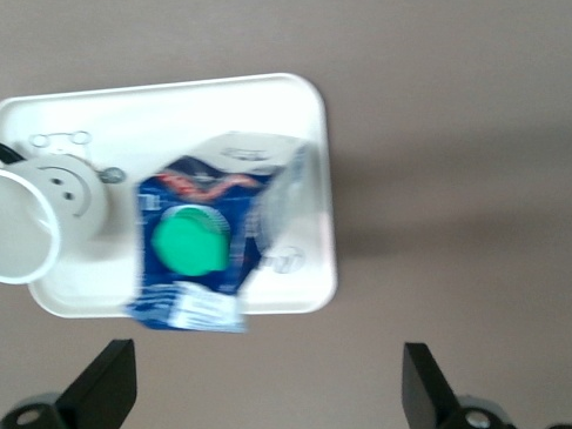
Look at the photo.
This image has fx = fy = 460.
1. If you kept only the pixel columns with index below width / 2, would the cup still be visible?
yes
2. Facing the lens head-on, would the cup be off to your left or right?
right
